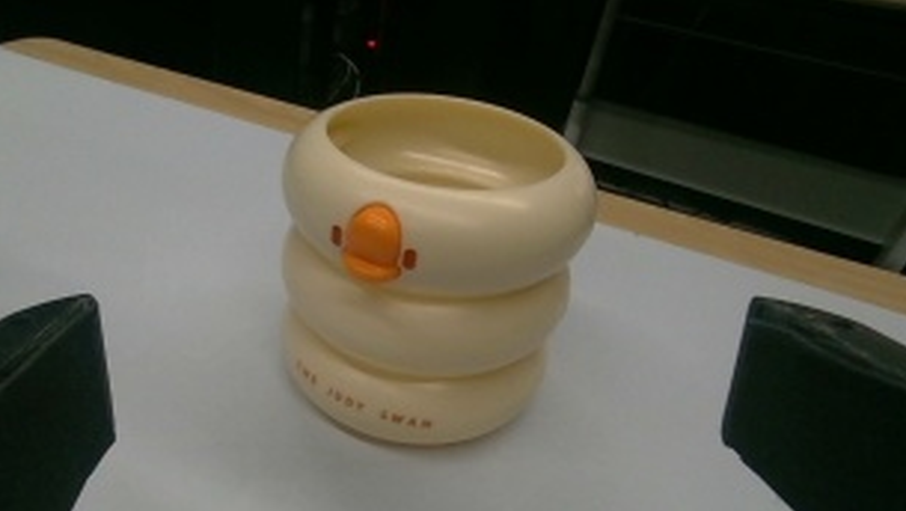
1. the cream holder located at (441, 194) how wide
around 3.6 inches
